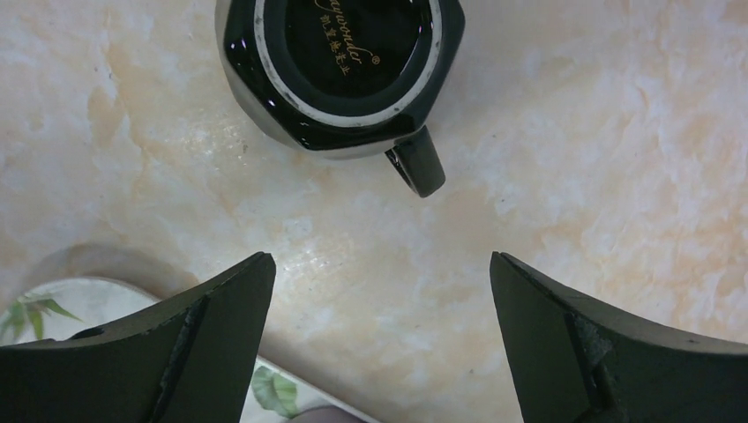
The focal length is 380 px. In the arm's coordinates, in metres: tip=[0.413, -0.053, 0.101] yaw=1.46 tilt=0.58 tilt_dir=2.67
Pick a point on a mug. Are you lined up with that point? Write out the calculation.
Mug: pixel (336, 63)
Going straight down, the gripper lands at: (348, 199)
Gap right in the image ≈ -0.018 m
Gap up in the image ≈ 0.071 m
Image right, in the arm's axes = (cos(yaw), sin(yaw)) = (cos(1.46), sin(1.46)) = (0.111, 0.994)
Image up, in the arm's axes = (-sin(yaw), cos(yaw)) = (-0.994, 0.111)
Move = gap right × image right + gap up × image up = -0.018 × (0.111, 0.994) + 0.071 × (-0.994, 0.111) = (-0.073, -0.010) m
New position = tip + move = (0.413, -0.053) + (-0.073, -0.010) = (0.340, -0.063) m
Distance to move = √((-0.073)² + (-0.010)²) = 0.074 m
Lined up (within 0.02 m)? 0.074 ≥ 0.02, so no
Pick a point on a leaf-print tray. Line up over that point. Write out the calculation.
Leaf-print tray: pixel (71, 304)
Going straight down, the gripper lands at: (348, 199)
Gap right in the image ≈ -0.159 m
Gap up in the image ≈ -0.051 m
Image right, in the arm's axes = (cos(yaw), sin(yaw)) = (cos(1.46), sin(1.46)) = (0.111, 0.994)
Image up, in the arm's axes = (-sin(yaw), cos(yaw)) = (-0.994, 0.111)
Move = gap right × image right + gap up × image up = -0.159 × (0.111, 0.994) + (-0.051) × (-0.994, 0.111) = (0.033, -0.164) m
New position = tip + move = (0.413, -0.053) + (0.033, -0.164) = (0.446, -0.217) m
Distance to move = √(0.033² + (-0.164)²) = 0.167 m
Lined up to begin with (within 0.02 m)? 0.167 ≥ 0.02, so no
